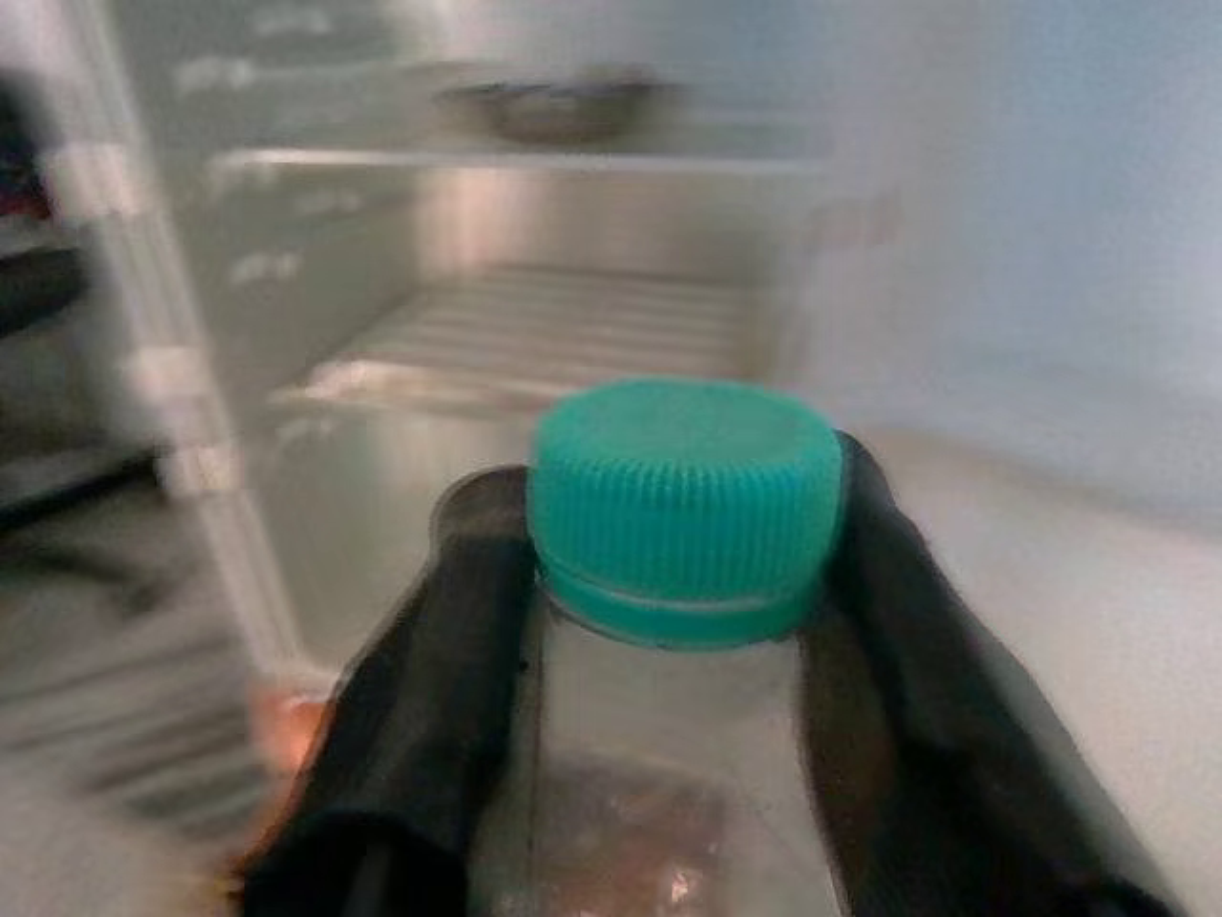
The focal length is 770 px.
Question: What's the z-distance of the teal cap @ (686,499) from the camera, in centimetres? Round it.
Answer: ~6 centimetres.

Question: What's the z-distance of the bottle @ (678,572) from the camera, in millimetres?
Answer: ~67 millimetres.

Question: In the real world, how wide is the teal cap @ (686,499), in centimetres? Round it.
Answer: ~3 centimetres.

